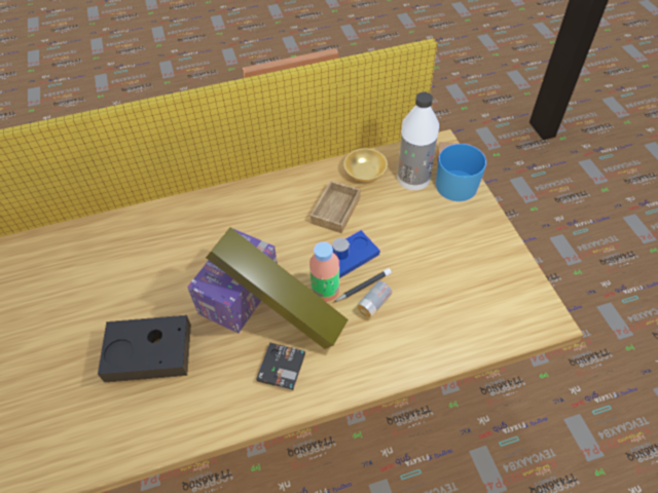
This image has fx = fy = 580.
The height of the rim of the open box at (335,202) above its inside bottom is 23 mm.
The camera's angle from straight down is 37 degrees.
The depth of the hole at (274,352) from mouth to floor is 6 mm.
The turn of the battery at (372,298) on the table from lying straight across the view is 50 degrees.
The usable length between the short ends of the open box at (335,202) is 92 mm.
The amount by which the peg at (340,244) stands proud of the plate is 28 mm.
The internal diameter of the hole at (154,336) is 26 mm.
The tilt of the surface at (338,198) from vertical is 89 degrees.
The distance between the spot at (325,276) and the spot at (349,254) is 120 mm.
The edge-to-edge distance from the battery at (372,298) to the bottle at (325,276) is 45 mm.
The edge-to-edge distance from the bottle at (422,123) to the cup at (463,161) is 10 mm.
